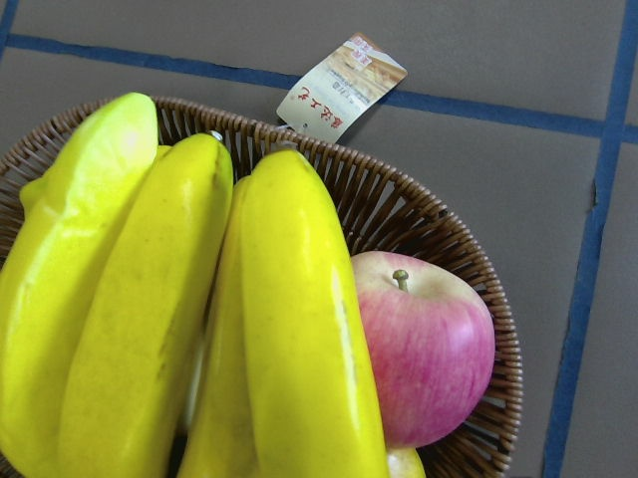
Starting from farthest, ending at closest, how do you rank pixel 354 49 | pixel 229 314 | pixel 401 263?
1. pixel 354 49
2. pixel 401 263
3. pixel 229 314

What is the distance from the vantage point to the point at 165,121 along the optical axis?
0.256m

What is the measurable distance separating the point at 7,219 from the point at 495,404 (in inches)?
11.26

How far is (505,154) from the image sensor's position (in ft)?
0.853

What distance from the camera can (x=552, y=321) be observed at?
24.7 cm

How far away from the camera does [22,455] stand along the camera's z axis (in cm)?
16.6

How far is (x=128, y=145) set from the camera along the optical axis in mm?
186

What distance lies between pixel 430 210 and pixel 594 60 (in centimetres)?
13.9

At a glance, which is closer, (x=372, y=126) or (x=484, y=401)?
(x=484, y=401)

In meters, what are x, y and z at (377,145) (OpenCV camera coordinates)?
(0.034, -0.054, 0.272)

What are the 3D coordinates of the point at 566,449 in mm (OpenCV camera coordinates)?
(128, 111, 239)

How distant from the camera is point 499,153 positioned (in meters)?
0.261

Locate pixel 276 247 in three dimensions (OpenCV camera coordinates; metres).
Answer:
(-0.015, 0.003, 0.156)

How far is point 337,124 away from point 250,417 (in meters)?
0.170

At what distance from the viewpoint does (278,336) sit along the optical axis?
0.146 metres

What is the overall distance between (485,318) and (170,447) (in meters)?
0.131

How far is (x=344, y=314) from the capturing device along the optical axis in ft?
0.495

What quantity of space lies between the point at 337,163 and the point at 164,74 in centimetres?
14.7

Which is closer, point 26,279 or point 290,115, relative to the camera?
point 26,279

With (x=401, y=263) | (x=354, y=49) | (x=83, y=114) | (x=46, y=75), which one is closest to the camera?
(x=401, y=263)

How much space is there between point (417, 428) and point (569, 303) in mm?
126

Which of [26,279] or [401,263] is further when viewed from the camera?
[401,263]

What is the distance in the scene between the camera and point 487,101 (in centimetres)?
26.5
